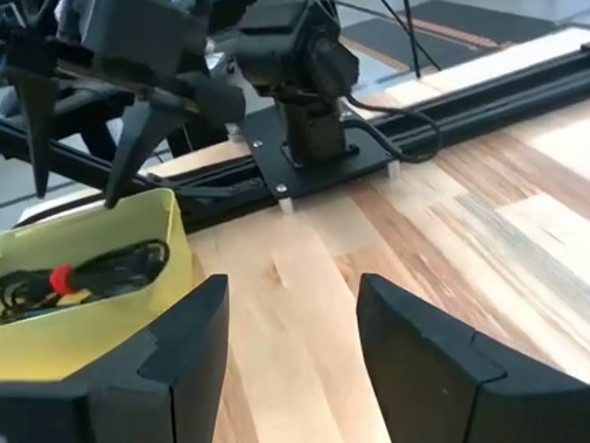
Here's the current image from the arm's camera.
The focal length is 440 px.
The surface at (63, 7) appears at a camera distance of 22.6 centimeters.
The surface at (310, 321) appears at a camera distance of 30.2 centimeters.
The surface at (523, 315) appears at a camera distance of 27.7 centimeters.
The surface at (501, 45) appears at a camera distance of 278.8 centimeters.
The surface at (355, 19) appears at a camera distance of 397.8 centimeters.
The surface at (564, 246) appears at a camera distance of 31.4 centimeters.
